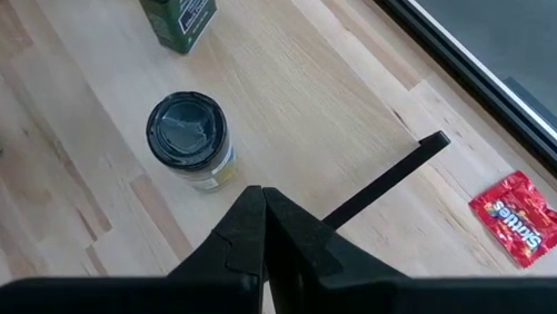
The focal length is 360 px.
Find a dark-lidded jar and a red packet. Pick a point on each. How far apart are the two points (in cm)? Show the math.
Dark-lidded jar: pixel (186, 128), depth ≈ 20.0 cm
Red packet: pixel (529, 228), depth ≈ 39.5 cm
Offset in the image plane ≈ 37.2 cm
Depth offset = 39.5 - 20.0 = 19.5 cm
Straight-line distance = √(offset in the image plane² + depth offset²) = √(37.2² + 19.5²) = 42.0 cm
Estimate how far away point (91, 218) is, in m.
0.439
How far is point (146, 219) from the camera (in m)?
0.434
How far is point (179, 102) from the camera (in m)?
0.202
